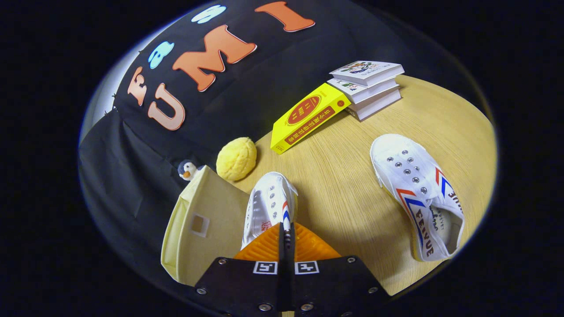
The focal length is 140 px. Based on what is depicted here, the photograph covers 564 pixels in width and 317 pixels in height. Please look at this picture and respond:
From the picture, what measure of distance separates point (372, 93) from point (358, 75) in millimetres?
71

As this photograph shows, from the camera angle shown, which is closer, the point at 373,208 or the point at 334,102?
the point at 373,208

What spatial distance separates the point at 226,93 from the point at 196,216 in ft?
1.993

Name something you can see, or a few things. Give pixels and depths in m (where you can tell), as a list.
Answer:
- pale yellow box (207, 207): 0.197 m
- wooden table (343, 176): 0.240 m
- white shoe (268, 204)

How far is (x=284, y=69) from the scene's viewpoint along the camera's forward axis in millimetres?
469

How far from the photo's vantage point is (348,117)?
337mm

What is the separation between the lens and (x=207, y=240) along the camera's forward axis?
0.520 feet

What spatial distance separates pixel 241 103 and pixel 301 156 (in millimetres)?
447

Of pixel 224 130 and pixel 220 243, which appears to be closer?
pixel 220 243

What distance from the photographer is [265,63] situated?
446 millimetres

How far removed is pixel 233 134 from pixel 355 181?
0.663m

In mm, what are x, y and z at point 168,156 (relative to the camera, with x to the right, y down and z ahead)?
(-875, -66, 808)

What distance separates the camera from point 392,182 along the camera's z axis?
0.142 m

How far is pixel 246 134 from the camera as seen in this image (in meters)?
0.706

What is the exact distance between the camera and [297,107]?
43.5cm

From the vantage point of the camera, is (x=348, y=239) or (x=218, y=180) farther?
(x=218, y=180)

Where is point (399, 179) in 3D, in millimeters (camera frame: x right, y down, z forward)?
(135, 21, 135)

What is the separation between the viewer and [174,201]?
788 mm
